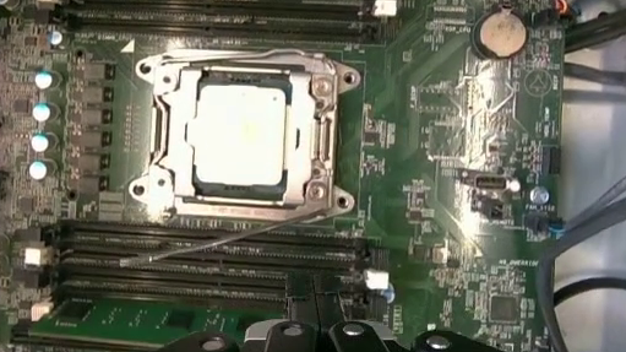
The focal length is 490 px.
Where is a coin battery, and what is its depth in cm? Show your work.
Position in the image: (500, 32)
Endpoints: (474, 51), (522, 21)
Span in pixels = √((522 - 474)² + (51 - 21)²) = 57 px
True span ≈ 2.4 cm
Depth = focal length × true span / span in pixels = 490 × 2.4 / 57 = 20.6 cm
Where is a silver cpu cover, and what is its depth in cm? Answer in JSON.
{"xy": [172, 140], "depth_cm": 21.8}
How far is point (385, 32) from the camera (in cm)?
21.6
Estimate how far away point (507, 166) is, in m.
0.218
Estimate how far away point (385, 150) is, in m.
0.220
